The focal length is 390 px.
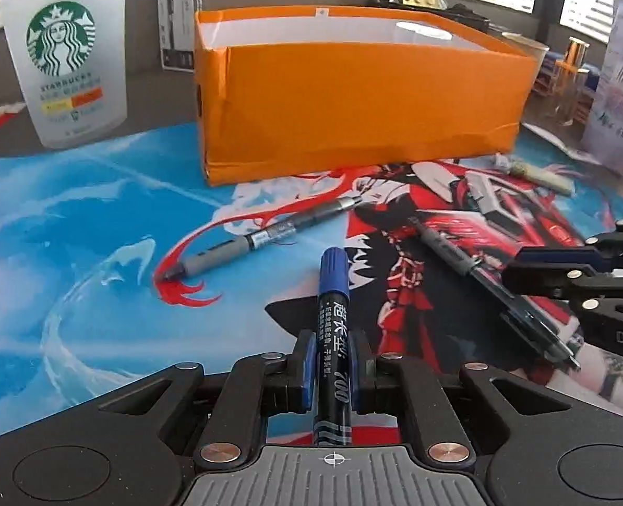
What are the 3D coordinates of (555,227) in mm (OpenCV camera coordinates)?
(192, -20, 265)

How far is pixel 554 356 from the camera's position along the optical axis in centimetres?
17.3

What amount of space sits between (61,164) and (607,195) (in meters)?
0.54

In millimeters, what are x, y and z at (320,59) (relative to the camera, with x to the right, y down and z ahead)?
(5, -127, 234)

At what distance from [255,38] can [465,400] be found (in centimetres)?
41.5

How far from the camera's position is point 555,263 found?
6.76 inches

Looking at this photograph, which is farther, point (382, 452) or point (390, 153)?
point (390, 153)

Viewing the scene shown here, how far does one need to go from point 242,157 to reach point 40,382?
0.20 metres

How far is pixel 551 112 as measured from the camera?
448mm

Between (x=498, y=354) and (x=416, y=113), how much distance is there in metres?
0.19

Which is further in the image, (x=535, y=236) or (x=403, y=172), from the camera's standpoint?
(x=403, y=172)

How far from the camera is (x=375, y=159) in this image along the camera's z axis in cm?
30.5

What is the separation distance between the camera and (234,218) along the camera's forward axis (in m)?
0.26

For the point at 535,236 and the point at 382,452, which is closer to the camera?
the point at 382,452

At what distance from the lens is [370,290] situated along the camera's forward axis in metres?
0.21

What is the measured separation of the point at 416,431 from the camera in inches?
2.62

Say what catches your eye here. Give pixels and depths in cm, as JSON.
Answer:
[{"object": "frosted cup", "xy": [67, 62], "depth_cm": 27.8}, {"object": "orange box", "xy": [361, 93], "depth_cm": 25.8}, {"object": "printed mat", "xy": [48, 250], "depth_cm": 22.5}, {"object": "dark pen", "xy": [492, 286], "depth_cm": 20.8}, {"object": "grey pen", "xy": [265, 237], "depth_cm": 23.1}, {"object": "blue-capped marker", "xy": [333, 328], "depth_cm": 14.6}]

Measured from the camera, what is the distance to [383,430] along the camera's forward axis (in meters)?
0.15
